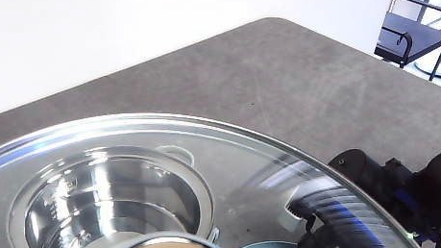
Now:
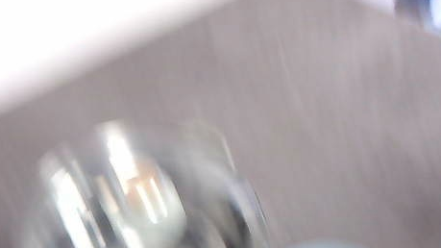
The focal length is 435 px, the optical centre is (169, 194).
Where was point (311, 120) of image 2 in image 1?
[280, 135]
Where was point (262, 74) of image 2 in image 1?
[239, 95]
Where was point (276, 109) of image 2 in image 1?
[249, 124]
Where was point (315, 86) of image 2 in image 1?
[285, 107]
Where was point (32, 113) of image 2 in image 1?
[28, 119]
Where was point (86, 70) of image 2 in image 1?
[81, 84]
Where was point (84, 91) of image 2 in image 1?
[77, 102]
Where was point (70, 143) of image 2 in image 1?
hidden
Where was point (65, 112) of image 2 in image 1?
[59, 119]
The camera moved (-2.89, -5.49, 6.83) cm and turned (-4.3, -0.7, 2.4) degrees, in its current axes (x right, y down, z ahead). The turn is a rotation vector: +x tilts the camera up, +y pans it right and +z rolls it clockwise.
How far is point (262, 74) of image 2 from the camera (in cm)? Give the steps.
Same point in image 1: (239, 95)
Lens distortion: small
Without the rotation = (239, 95) rotated by (4.3, 0.7, -2.4) degrees = (241, 57)
Disparity in x = 241 − 262 = -21 px
Pixels from centre = 241 − 169 = 72 px
Depth = (focal length × move right − pixels from centre × move ahead) / disparity = (435 × (-2.89) − 72 × 6.83) / (-21) = (-1257.15 − 491.76) / (-21) = -1748.91 / (-21) = 83.3 cm
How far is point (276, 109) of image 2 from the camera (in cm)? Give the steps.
Same point in image 1: (249, 124)
Lens distortion: small
Without the rotation = (249, 124) rotated by (4.3, 0.7, -2.4) degrees = (252, 86)
Disparity in x = 252 − 276 = -24 px
Pixels from centre = 252 − 169 = 83 px
Depth = (focal length × move right − pixels from centre × move ahead) / disparity = (435 × (-2.89) − 83 × 6.83) / (-24) = (-1257.15 − 566.89) / (-24) = -1824.04 / (-24) = 76.0 cm
